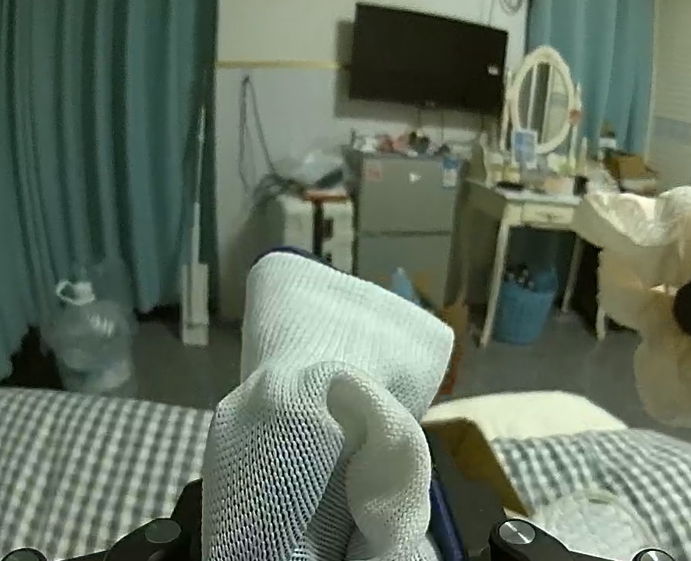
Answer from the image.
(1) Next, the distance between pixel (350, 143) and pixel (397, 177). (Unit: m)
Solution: 0.321
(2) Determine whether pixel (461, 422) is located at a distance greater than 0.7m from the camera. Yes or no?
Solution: No.
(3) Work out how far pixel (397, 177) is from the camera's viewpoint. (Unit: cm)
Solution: 171.4
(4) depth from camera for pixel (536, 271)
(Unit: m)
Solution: 2.132
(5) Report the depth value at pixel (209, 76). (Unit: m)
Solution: 1.781
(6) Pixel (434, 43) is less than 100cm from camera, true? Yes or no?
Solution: No.
